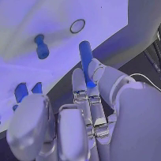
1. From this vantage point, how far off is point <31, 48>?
13.2 cm
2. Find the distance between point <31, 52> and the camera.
13.7 cm
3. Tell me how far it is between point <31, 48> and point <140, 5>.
19.2 cm
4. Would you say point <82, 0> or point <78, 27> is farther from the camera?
Point <78, 27>
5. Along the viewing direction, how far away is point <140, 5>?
17.0 cm
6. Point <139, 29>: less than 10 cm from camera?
No
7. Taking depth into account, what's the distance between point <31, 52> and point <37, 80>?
6.7 cm
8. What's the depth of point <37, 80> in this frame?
19.7 cm
